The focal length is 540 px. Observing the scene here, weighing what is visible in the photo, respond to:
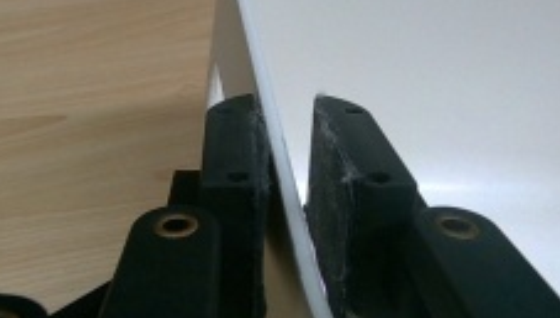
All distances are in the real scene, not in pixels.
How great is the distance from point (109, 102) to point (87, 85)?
0.063 feet

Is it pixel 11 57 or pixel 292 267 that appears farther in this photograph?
pixel 11 57

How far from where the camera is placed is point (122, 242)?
234 mm

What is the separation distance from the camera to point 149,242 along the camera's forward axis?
2.75 inches

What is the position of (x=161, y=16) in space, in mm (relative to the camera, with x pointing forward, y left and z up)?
(356, 81, 98)

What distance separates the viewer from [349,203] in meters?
0.079

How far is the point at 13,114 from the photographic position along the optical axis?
27.1 cm

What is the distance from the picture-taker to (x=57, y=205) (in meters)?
0.239

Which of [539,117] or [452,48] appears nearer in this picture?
[452,48]

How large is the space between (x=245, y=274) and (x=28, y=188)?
0.196 metres

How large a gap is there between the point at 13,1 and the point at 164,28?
103 mm

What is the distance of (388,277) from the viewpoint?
0.083 meters

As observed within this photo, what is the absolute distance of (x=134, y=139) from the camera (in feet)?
0.906

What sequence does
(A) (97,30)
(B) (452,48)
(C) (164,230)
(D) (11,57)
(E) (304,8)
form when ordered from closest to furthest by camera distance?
1. (C) (164,230)
2. (E) (304,8)
3. (B) (452,48)
4. (D) (11,57)
5. (A) (97,30)

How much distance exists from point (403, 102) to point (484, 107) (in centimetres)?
4.4

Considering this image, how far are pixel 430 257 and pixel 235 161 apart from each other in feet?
0.106

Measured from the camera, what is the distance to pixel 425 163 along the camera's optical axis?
0.279m

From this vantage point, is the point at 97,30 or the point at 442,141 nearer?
the point at 442,141

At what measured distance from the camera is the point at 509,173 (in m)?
0.292

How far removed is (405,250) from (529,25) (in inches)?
8.01

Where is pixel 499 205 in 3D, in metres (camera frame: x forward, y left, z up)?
(0.280, -0.109, -0.023)

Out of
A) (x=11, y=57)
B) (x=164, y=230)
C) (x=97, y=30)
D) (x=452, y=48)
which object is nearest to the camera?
(x=164, y=230)

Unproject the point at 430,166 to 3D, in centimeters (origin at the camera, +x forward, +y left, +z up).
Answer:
(28.1, -7.6, -0.3)
